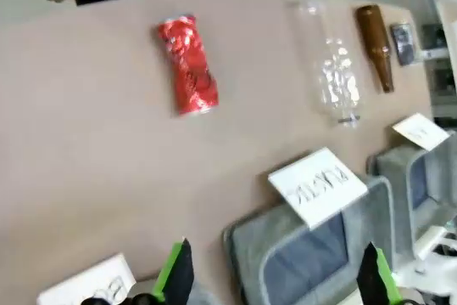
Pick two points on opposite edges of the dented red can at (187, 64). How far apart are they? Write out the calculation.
Actual size ≈ 4.6 cm
Edge pixels: (171, 69), (206, 60)
Size in pixels = √((206 - 171)² + (69 - 60)²) = 36 px
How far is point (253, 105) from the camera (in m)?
0.460
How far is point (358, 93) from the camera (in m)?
0.589
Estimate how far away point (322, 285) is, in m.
0.558
